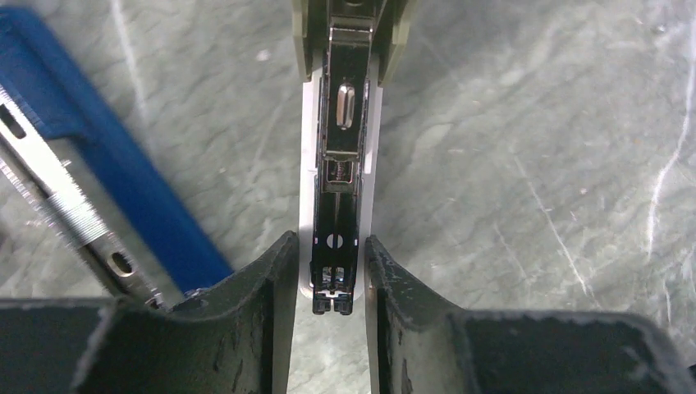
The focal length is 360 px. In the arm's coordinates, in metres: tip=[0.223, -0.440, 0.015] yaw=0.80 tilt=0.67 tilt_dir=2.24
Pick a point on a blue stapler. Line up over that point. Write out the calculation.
Blue stapler: pixel (54, 108)
Going straight down, the gripper lands at: (332, 240)
Error right in the picture ≈ -0.095 m
Error up in the picture ≈ 0.052 m
Picture right, in the arm's axes = (cos(yaw), sin(yaw)) = (cos(0.80), sin(0.80)) = (0.697, 0.717)
Picture up, in the arm's axes = (-sin(yaw), cos(yaw)) = (-0.717, 0.697)
Move = error right · picture right + error up · picture up = -0.095 · (0.697, 0.717) + 0.052 · (-0.717, 0.697) = (-0.103, -0.032) m
Target = tip + move = (0.223, -0.440) + (-0.103, -0.032) = (0.120, -0.472) m
Distance to move = √((-0.103)² + (-0.032)²) = 0.108 m
Lined up already (within 0.02 m)? 0.108 ≥ 0.02, so no
